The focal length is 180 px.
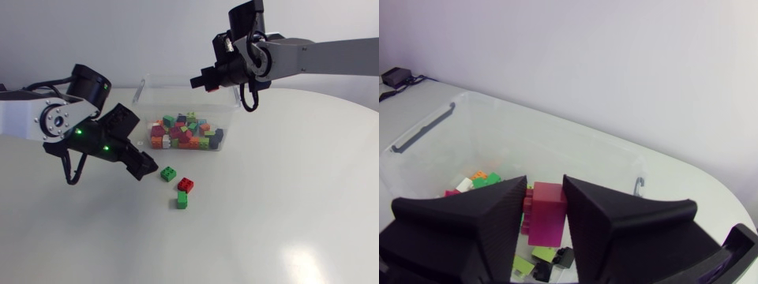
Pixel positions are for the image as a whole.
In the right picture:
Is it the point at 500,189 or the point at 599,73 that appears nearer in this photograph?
the point at 500,189

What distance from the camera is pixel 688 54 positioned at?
1.032 feet

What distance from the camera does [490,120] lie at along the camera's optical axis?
0.252 metres

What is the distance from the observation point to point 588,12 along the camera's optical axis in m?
0.333

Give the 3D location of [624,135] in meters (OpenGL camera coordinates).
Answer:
(0.166, 0.016, -0.517)

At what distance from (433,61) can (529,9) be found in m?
0.528

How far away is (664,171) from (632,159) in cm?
30.9

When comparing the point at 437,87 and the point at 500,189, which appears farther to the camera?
the point at 437,87

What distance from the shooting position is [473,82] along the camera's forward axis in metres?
0.564

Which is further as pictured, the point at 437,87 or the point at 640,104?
the point at 437,87

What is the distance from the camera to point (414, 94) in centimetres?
51.4

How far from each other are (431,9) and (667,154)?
3.255ft

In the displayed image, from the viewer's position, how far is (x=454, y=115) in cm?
23.3

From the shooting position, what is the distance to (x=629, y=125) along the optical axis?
49.0cm

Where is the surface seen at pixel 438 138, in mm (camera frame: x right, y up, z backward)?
(-191, 2, -216)

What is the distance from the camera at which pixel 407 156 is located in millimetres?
165

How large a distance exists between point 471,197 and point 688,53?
0.467m
